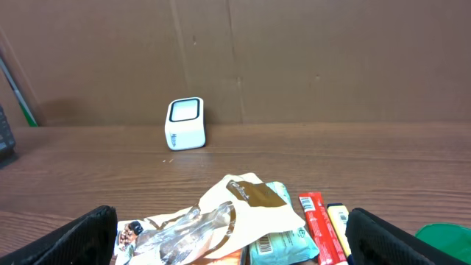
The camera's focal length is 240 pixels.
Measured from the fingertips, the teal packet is 206 millimetres away.
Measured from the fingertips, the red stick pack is 247 millimetres away.
